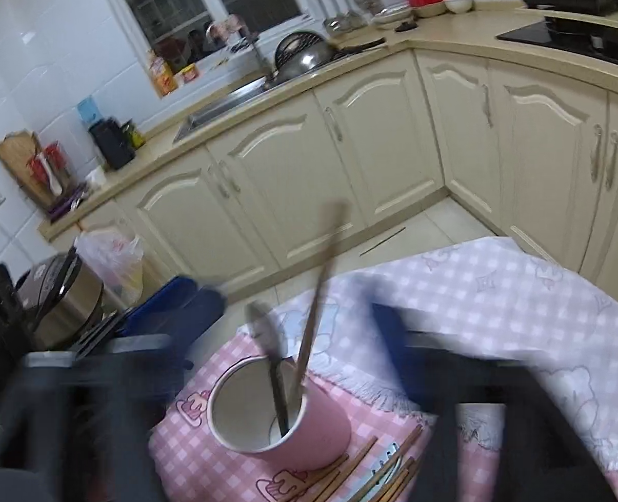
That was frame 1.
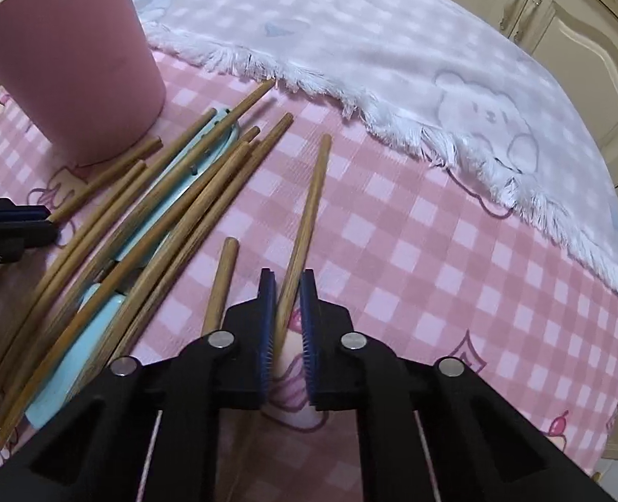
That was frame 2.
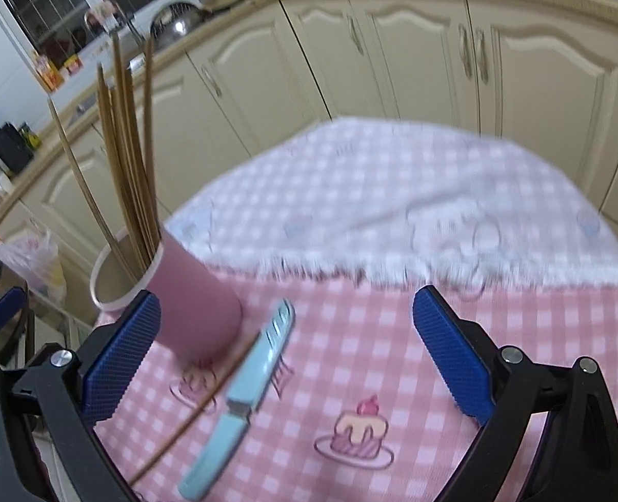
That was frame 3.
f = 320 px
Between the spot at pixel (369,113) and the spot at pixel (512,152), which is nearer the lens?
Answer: spot at pixel (512,152)
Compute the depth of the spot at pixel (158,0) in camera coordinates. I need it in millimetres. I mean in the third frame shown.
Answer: 1123
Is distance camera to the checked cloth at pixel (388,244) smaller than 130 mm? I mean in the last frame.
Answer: no
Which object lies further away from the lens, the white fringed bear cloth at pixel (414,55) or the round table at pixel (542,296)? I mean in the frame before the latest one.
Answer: white fringed bear cloth
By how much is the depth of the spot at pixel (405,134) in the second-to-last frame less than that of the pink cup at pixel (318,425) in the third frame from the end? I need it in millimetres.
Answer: 56
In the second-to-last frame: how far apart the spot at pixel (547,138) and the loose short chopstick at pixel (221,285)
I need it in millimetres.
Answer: 219
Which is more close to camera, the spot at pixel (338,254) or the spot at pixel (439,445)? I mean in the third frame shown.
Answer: spot at pixel (439,445)
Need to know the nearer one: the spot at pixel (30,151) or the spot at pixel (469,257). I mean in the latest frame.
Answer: spot at pixel (469,257)
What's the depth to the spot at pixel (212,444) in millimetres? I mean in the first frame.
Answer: 295
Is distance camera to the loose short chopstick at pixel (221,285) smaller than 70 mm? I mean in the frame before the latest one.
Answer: no
